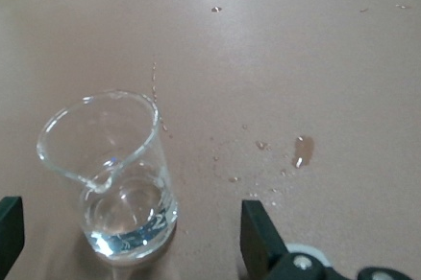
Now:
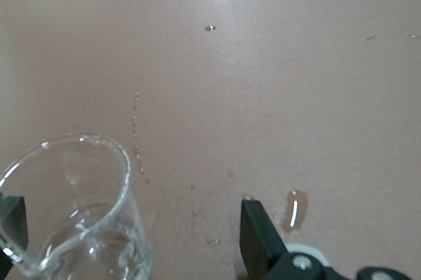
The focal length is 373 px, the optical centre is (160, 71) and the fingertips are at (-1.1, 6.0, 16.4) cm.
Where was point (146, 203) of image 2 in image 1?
[172, 153]
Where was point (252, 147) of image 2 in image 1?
[262, 104]
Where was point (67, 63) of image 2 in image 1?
[84, 47]
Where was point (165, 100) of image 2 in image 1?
[180, 71]
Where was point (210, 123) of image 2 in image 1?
[222, 87]
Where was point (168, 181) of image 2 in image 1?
[190, 135]
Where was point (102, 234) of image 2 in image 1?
[132, 183]
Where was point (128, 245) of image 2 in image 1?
[155, 190]
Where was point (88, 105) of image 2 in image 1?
[109, 80]
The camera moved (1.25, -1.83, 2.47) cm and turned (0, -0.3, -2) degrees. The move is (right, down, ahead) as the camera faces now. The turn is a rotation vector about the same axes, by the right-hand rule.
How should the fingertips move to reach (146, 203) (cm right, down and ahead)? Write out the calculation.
Same point in image 1: (172, 153)
Lens distortion: small
Corrected for the turn = (172, 153) rotated by (0, 0.3, 2) degrees = (171, 153)
Parallax in y = 153 - 203 = -50 px
Pixels from centre = 153 - 71 = 82 px
Depth = (focal length * move down - pixels from centre * move ahead) / parallax = (373 * (-1.83) - 82 * 2.47) / (-50) = (-682.59 - 202.54) / (-50) = -885.13 / (-50) = 17.7 cm
Right of the camera = (x - centre x) * depth / focal length = (146 - 160) * 17.7 / 373 = -0.7 cm
Down from the camera = (y - centre y) * depth / focal length = (203 - 71) * 17.7 / 373 = 6.3 cm
Offset = (right, down, depth) - fingertips = (-0.7, 6.3, 17.7) - (-1.1, 6.0, 16.4) = (0.4, 0.3, 1.3) cm
If I closed now, would that point be between the fingertips? maybe
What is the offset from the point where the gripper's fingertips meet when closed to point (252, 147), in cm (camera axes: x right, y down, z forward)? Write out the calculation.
Same point in image 1: (262, 104)
Lens distortion: small
Corrected for the turn = (262, 104) rotated by (0, 0.3, 2) degrees = (263, 108)
Parallax in y = 108 - 147 = -39 px
Pixels from centre = 108 - 71 = 37 px
Depth = (focal length * move down - pixels from centre * move ahead) / parallax = (373 * (-1.83) - 37 * 2.47) / (-39) = (-682.59 - 91.39) / (-39) = -773.98 / (-39) = 19.8 cm
Right of the camera = (x - centre x) * depth / focal length = (252 - 160) * 19.8 / 373 = 4.9 cm
Down from the camera = (y - centre y) * depth / focal length = (147 - 71) * 19.8 / 373 = 4.0 cm
Offset = (right, down, depth) - fingertips = (4.9, 4.0, 19.8) - (-1.1, 6.0, 16.4) = (6.0, -2.0, 3.4) cm
If I closed now, would that point be between the fingertips? no
